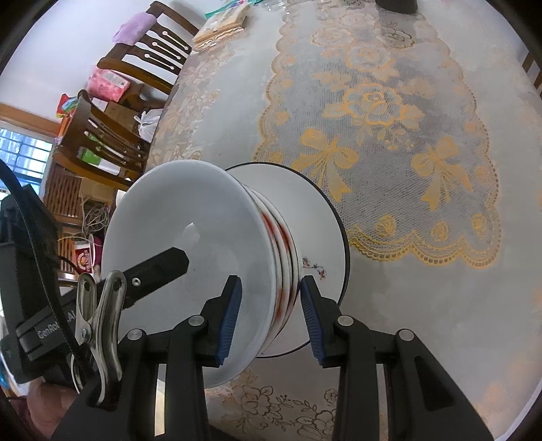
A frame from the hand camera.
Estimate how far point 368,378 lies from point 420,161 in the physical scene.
about 0.206 metres
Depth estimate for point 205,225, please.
about 0.134 metres
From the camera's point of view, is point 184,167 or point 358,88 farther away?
point 358,88
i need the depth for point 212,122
about 0.282 metres
